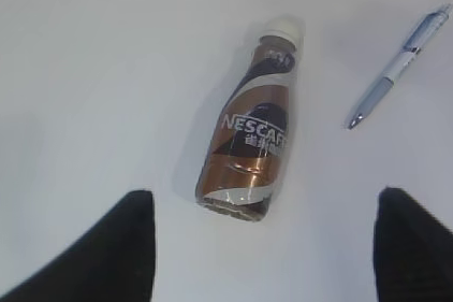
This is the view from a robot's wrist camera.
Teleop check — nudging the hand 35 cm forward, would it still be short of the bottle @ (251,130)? No.
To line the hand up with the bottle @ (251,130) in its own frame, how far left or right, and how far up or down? 0.7 cm to the left and 9.9 cm down.
